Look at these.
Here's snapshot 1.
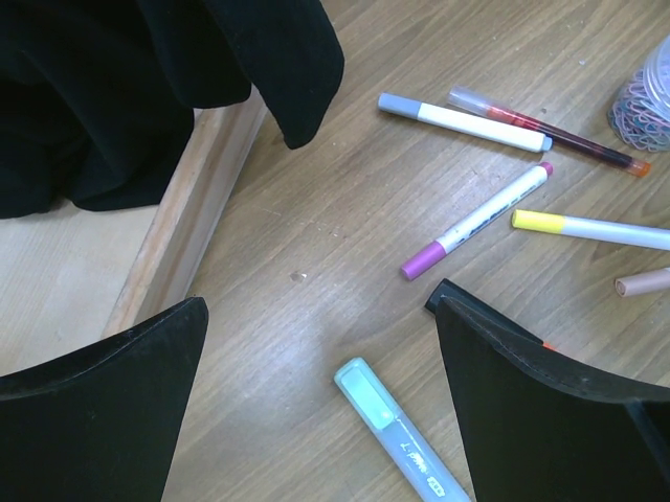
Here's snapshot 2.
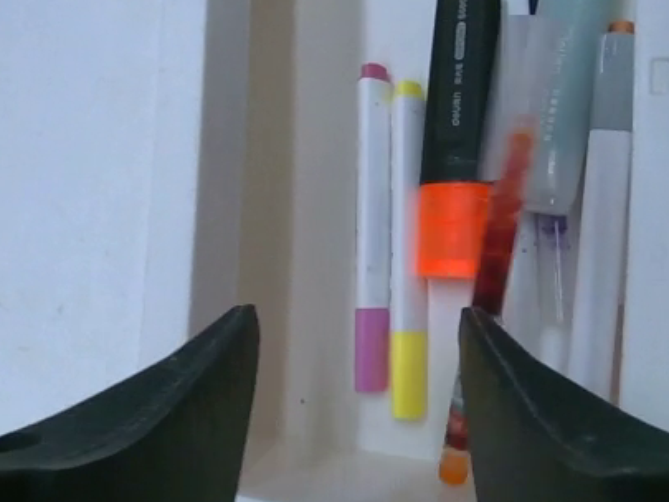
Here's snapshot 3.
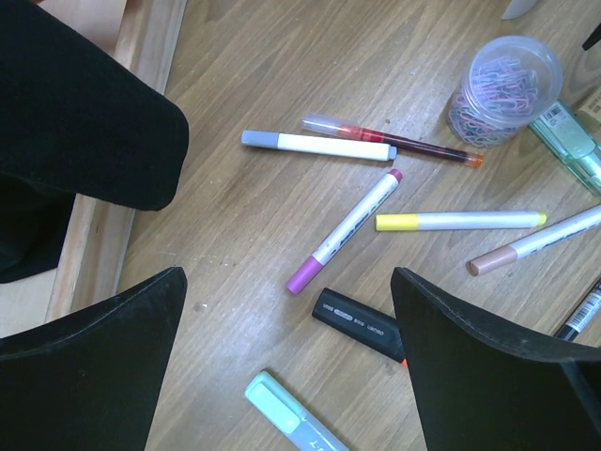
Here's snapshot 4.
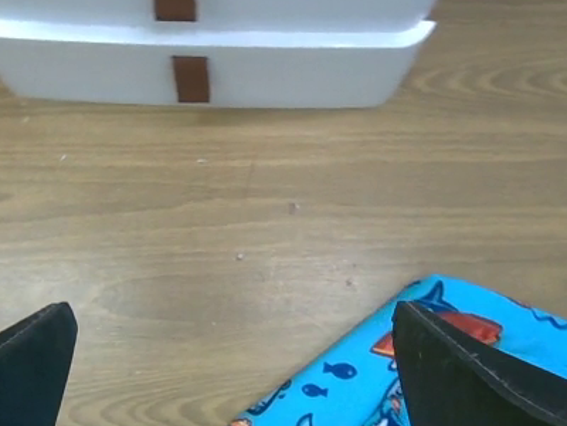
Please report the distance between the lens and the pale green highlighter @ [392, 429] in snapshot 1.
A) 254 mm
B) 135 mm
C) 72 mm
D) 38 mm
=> A)
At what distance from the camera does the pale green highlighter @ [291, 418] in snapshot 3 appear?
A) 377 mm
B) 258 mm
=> B)
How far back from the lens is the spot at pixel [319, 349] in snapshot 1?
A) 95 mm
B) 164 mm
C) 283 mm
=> C)
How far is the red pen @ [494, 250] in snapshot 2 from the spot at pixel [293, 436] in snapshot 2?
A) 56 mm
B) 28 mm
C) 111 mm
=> C)
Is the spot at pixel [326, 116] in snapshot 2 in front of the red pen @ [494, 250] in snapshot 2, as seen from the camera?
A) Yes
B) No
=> B)
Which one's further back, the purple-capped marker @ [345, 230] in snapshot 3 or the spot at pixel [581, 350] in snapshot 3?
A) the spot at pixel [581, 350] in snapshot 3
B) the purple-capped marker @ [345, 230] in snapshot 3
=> B)
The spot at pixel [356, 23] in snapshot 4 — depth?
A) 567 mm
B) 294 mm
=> B)
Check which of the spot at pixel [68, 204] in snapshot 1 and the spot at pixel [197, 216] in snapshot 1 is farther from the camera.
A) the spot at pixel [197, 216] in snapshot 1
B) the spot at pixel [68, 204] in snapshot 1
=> B)
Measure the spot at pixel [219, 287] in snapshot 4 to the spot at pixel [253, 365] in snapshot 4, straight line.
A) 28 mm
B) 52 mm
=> B)
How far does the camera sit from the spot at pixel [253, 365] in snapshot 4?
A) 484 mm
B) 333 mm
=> B)
